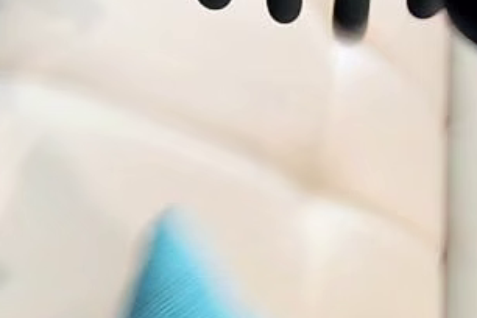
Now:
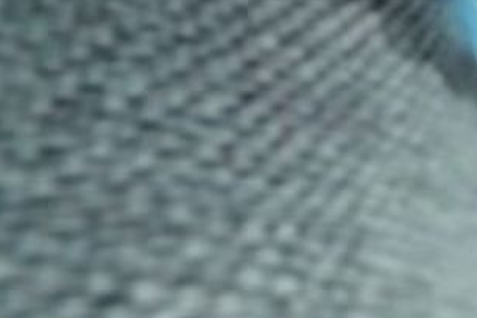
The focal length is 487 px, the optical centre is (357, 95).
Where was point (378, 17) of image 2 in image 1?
out of view
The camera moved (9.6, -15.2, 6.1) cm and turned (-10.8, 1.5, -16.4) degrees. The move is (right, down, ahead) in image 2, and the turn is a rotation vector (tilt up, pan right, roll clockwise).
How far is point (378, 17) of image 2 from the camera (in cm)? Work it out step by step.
Match in image 1: out of view, so can't triangulate
Depth by eye ≈ 7.6 cm
